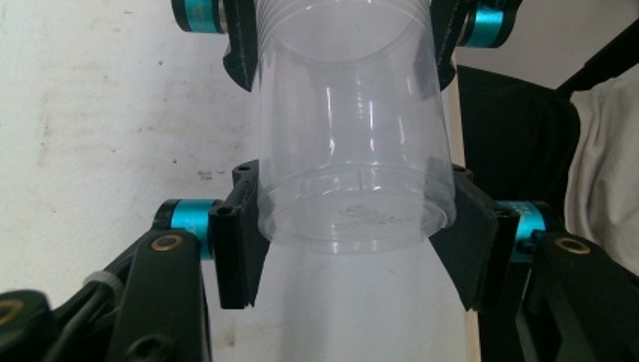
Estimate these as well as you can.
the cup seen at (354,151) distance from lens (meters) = 0.078
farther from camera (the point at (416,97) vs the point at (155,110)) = point at (155,110)
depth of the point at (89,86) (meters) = 0.209
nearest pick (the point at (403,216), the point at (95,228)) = point at (403,216)
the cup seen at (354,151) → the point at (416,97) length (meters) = 0.023
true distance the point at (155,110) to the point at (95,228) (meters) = 0.080
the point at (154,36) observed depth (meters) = 0.220
